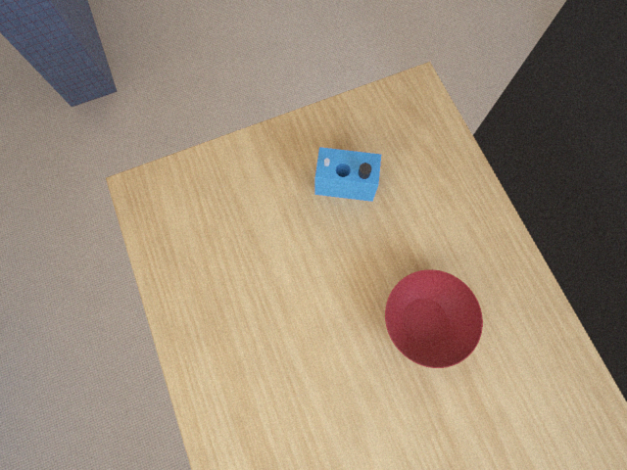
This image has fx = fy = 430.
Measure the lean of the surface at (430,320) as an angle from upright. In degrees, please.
90 degrees
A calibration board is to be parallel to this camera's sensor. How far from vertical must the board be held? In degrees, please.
74 degrees
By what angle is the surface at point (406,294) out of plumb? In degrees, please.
41 degrees
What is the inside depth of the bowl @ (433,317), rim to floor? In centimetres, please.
5.0 cm
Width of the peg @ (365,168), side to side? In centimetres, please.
1.8 cm
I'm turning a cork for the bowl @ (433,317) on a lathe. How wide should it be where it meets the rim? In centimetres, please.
13.1 cm
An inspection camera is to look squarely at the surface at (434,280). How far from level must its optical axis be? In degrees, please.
31 degrees
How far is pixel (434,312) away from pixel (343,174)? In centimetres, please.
25.1 cm
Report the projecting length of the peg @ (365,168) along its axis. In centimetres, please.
1.7 cm
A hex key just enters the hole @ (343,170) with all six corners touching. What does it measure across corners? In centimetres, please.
2.2 cm
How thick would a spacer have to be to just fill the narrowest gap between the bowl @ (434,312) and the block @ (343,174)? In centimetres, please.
13.5 cm
